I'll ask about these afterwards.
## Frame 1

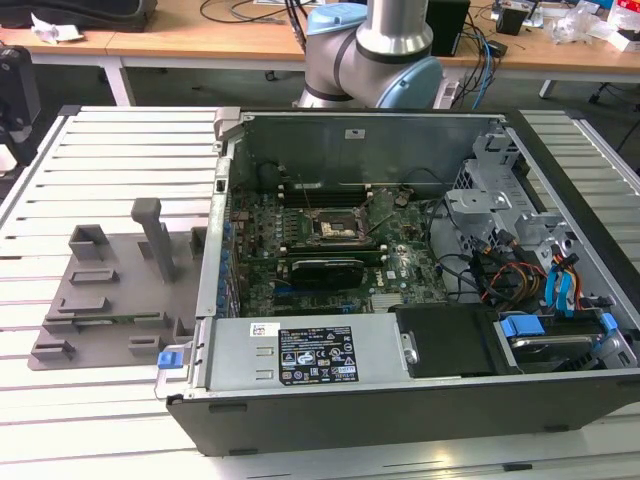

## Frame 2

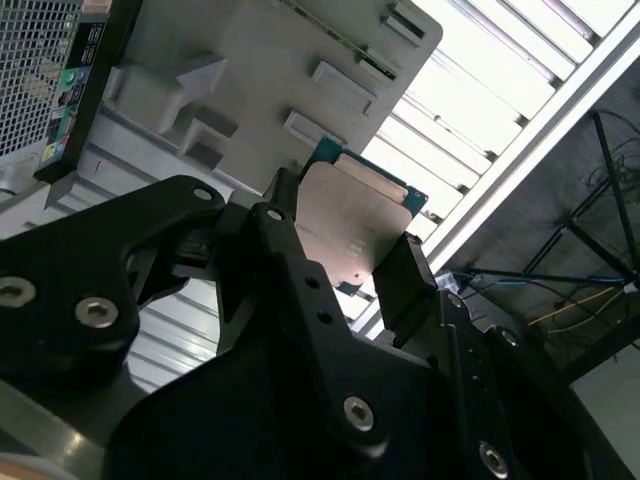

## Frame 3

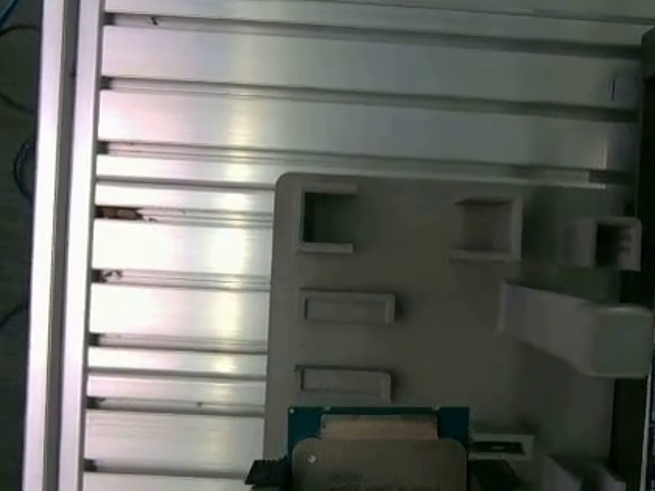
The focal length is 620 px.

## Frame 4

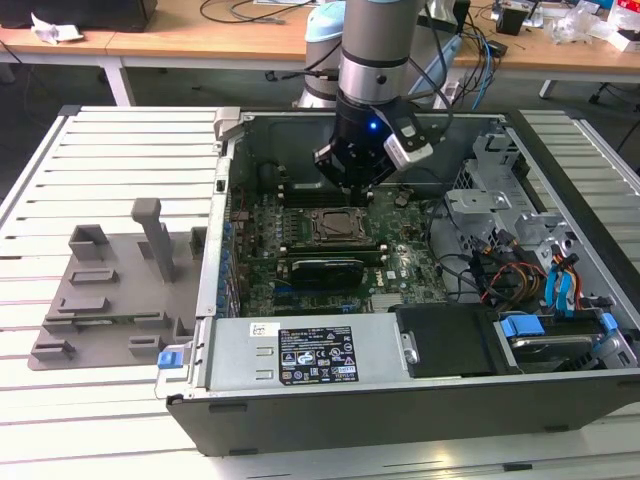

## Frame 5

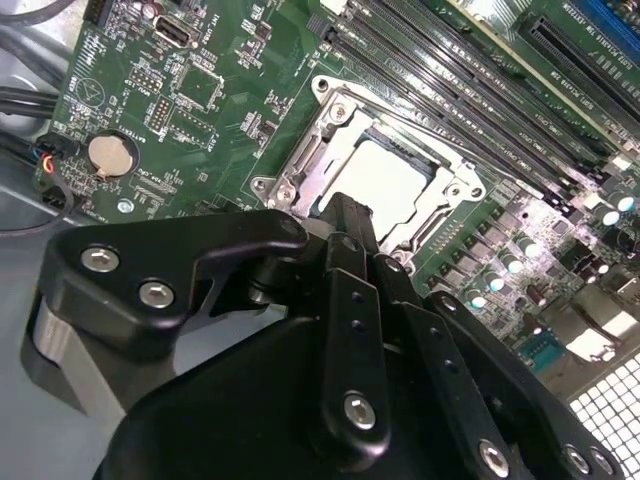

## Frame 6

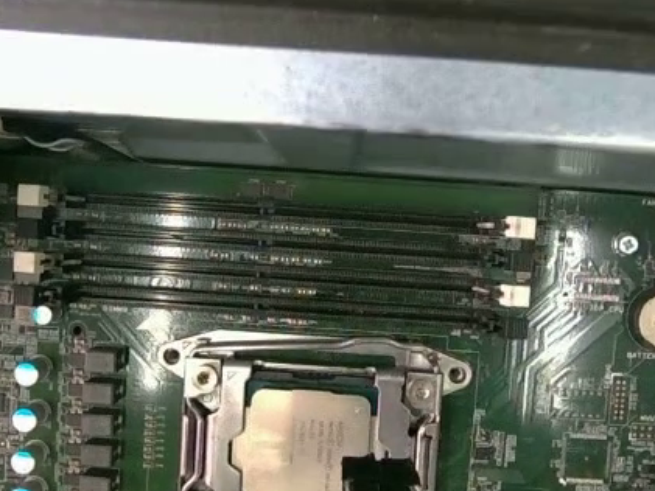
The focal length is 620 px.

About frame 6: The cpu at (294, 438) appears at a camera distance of 20.0 centimetres.
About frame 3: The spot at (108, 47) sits 37.6 centimetres from the camera.
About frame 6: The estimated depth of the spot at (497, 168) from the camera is 18.2 centimetres.
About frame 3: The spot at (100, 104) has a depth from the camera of 38.1 centimetres.
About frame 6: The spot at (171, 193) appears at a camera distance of 20.6 centimetres.
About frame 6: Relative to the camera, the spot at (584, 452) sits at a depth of 20.6 centimetres.
